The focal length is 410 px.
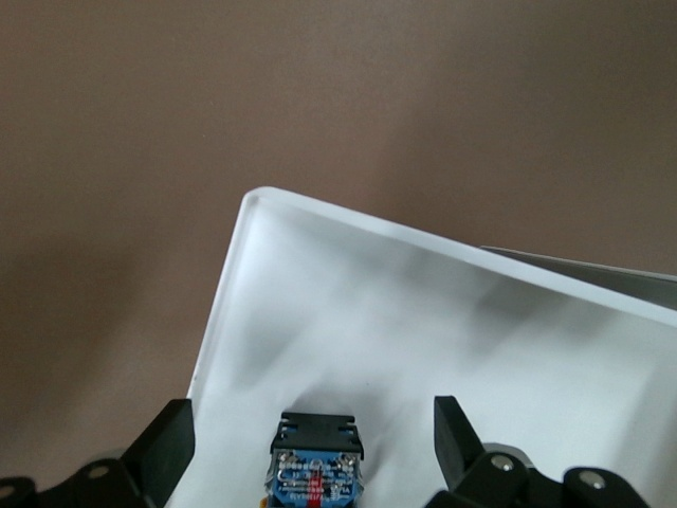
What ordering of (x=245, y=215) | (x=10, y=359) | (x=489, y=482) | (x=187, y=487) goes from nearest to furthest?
(x=489, y=482) < (x=245, y=215) < (x=187, y=487) < (x=10, y=359)

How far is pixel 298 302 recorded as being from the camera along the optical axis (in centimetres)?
17.9

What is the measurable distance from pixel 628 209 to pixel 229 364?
1.333ft

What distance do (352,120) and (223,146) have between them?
0.12 meters

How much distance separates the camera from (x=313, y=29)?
0.36 meters

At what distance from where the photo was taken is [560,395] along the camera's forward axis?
0.620 feet

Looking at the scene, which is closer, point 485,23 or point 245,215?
point 245,215

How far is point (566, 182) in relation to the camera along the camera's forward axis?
0.39m

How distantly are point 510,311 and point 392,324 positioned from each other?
5.2cm

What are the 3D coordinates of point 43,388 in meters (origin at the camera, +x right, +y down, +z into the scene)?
(-0.280, 0.126, 0.382)

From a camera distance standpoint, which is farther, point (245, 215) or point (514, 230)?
point (514, 230)

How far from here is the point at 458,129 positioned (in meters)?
0.38

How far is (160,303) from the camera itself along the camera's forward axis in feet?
1.25

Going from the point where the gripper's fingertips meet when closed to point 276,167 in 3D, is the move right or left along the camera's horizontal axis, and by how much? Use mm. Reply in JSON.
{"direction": "left", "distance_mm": 48}

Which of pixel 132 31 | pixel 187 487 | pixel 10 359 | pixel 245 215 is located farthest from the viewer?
pixel 10 359

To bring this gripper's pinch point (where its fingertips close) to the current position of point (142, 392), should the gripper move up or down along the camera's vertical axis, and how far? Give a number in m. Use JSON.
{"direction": "down", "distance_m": 0.071}

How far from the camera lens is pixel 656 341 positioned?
180 millimetres

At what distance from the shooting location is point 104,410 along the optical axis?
15.27 inches

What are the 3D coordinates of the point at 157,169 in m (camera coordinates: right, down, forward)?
(-0.165, -0.077, 0.366)

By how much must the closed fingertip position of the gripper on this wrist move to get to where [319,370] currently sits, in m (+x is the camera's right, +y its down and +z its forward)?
(0.001, -0.008, 0.019)

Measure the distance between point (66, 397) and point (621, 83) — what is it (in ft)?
1.98

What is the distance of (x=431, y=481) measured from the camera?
19.2 centimetres

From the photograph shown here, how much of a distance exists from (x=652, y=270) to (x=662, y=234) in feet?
0.12

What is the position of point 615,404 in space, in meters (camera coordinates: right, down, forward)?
(0.128, 0.070, 0.189)

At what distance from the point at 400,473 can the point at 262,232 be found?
0.13 m

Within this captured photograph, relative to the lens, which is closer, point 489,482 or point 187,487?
point 489,482

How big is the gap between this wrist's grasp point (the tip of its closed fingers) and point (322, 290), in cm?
4.7
